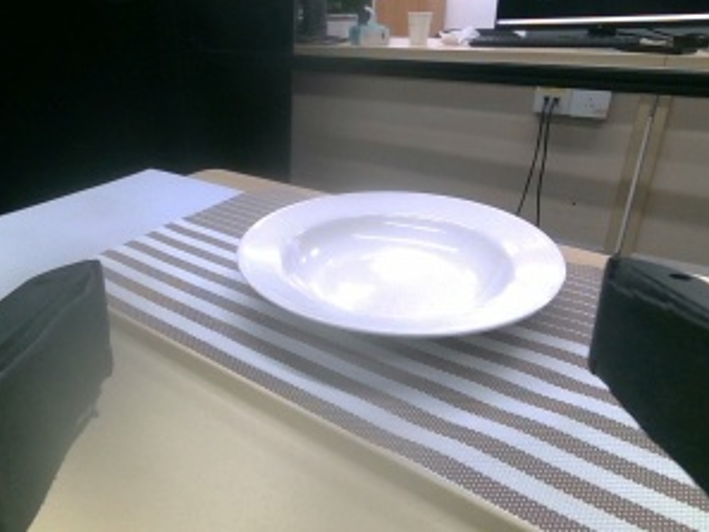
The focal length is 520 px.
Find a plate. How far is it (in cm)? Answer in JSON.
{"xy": [402, 263], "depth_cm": 38.4}
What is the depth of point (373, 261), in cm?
38.9
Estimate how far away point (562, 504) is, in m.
0.206
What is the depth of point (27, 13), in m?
1.244
